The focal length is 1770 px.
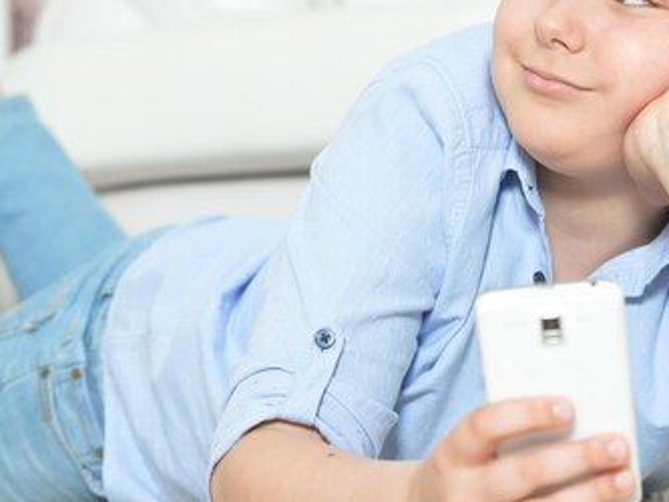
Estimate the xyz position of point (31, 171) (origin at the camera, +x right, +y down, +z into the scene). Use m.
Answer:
(-0.25, -0.06, 1.45)

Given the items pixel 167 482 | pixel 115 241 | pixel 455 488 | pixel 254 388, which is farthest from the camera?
pixel 115 241

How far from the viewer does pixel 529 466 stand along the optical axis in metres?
0.71

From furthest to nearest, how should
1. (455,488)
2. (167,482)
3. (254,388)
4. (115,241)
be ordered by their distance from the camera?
(115,241) > (167,482) > (254,388) > (455,488)

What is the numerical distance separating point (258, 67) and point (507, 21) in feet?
2.26

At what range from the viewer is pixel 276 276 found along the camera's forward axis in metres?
0.93

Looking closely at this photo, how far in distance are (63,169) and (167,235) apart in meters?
0.27

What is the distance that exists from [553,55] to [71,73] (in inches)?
33.9

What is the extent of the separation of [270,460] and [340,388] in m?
0.06

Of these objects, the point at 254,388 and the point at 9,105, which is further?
the point at 9,105

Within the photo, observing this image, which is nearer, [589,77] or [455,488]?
[455,488]

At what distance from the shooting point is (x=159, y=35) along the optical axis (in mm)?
1652

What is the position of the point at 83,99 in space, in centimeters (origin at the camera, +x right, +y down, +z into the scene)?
(-24, -14, 166)

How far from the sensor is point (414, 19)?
5.01 feet

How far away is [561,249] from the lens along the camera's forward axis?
3.32 feet

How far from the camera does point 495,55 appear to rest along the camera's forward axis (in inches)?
36.6

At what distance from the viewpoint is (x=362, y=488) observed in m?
0.81

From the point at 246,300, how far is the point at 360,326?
0.22m

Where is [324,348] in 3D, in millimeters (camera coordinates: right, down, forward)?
(-5, 48, 880)

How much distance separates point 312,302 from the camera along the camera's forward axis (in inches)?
35.1

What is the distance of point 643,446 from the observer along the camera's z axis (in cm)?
100

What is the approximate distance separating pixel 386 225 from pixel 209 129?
2.29 feet
